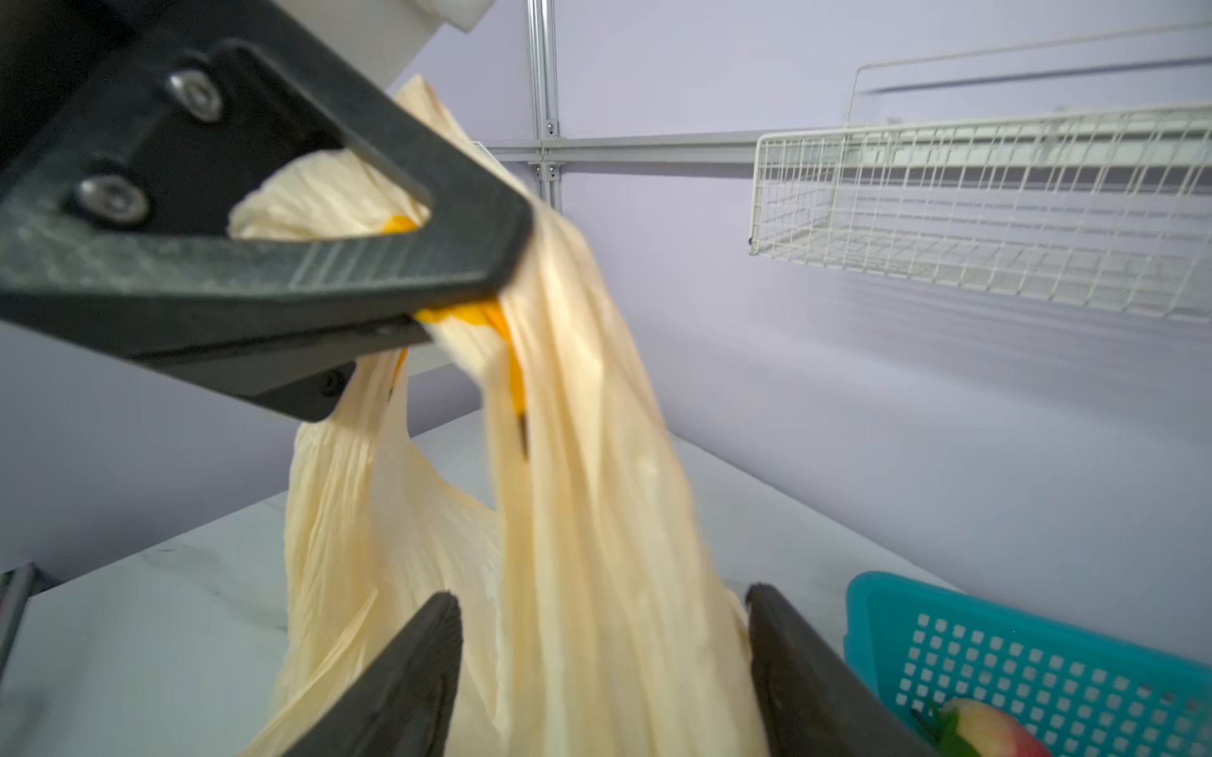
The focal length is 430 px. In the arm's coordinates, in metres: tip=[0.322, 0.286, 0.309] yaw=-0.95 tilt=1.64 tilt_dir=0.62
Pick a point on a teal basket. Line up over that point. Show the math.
Teal basket: at (1023, 661)
Going straight down, the gripper lands at: (594, 608)
Offset right in the picture ≈ 0.291 m
Offset up in the picture ≈ 0.121 m (measured in the arm's xy plane; from this camera angle, the point appears below the landing spot)
Picture right, in the arm's axes = (cos(yaw), sin(yaw)) = (cos(-0.95), sin(-0.95)) = (0.582, -0.813)
Picture up, in the arm's axes = (-sin(yaw), cos(yaw)) = (0.813, 0.582)
Move = offset right × picture right + offset up × picture up = 0.291 × (0.582, -0.813) + 0.121 × (0.813, 0.582) = (0.268, -0.166) m
New position = tip + move = (0.322, 0.286) + (0.268, -0.166) = (0.590, 0.120) m
Distance to move = √(0.268² + (-0.166)²) = 0.315 m
Already lined up (within 0.02 m)? 0.315 ≥ 0.02, so no
